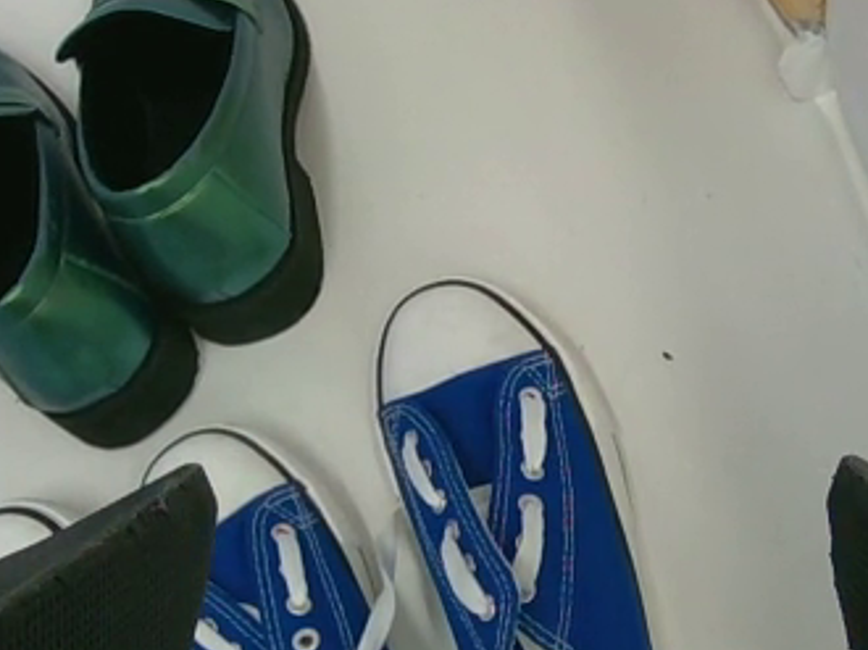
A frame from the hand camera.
The separation between the fingertips and the blue sneakers at (x=524, y=614) measures 21.4 cm.
